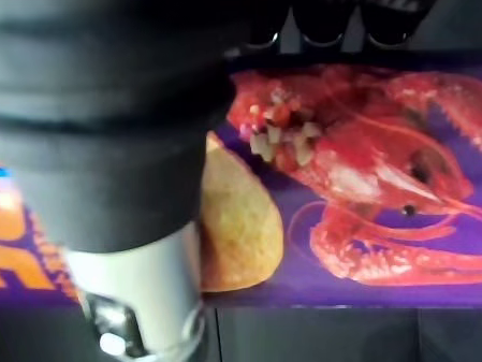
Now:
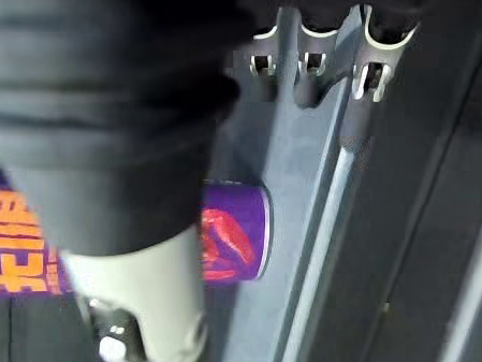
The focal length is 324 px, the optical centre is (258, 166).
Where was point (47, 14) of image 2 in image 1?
on the gripper
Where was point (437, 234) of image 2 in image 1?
out of view
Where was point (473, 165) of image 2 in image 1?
out of view
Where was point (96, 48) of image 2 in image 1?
on the gripper
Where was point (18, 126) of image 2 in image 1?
on the gripper
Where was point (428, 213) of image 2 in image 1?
out of view
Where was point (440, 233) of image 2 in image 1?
out of view
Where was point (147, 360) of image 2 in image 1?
on the gripper
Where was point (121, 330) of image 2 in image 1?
on the gripper
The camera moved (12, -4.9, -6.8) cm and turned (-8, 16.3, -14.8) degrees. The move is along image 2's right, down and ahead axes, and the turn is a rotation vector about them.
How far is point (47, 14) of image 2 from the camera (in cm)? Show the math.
In image 1: it moves with the camera, so can't triangulate
Depth ≈ 4.0 cm
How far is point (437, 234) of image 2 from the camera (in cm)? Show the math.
In image 1: out of view, so can't triangulate
Depth ≈ 48.3 cm
